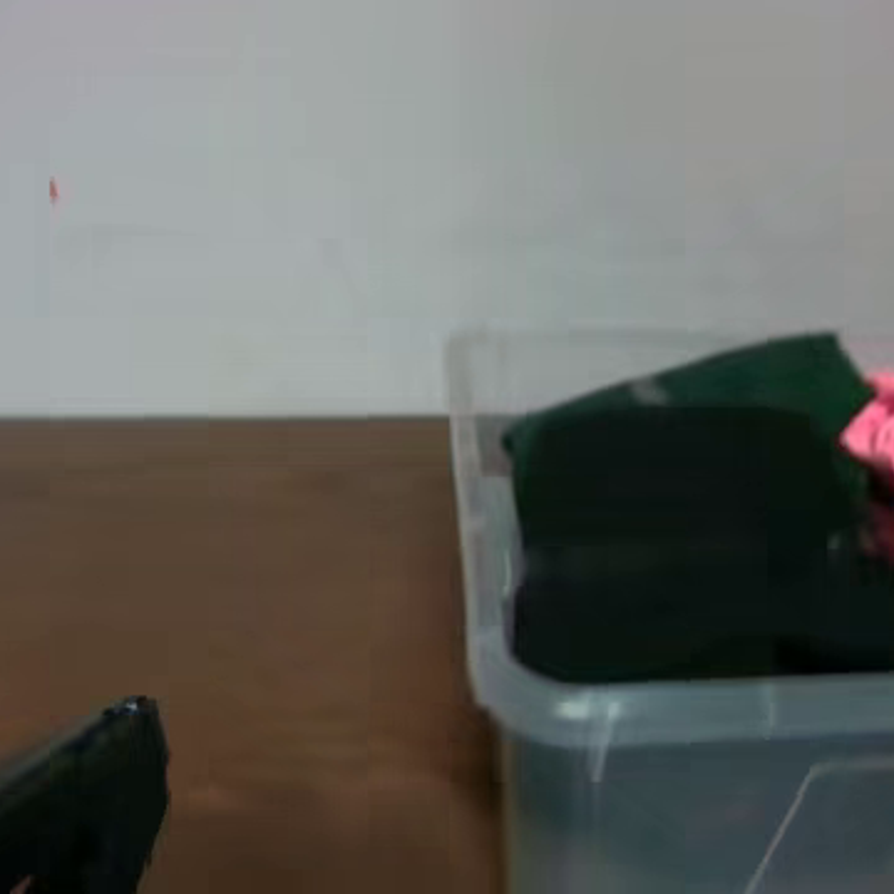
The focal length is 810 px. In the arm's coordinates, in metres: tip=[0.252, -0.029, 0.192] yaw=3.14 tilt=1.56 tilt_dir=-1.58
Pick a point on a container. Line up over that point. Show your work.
Container: pixel (726, 723)
Going straight down, the gripper lands: below the image
Offset right in the image ≈ 0.056 m
Offset up in the image ≈ 0.076 m
Image right, in the arm's axes = (cos(yaw), sin(yaw)) = (cos(3.14), sin(3.14)) = (-1.000, 0.002)
Image up, in the arm's axes = (-sin(yaw), cos(yaw)) = (-0.002, -1.000)
Move = offset right * image right + offset up * image up = 0.056 * (-1.000, 0.002) + 0.076 * (-0.002, -1.000) = (-0.056, -0.076) m
New position = tip + move = (0.252, -0.029) + (-0.056, -0.076) = (0.196, -0.105) m
Length of the move = sqrt((-0.056)^2 + (-0.076)^2) = 0.094 m
Lined up before moving (within 0.02 m)? 0.094 >= 0.02, so no
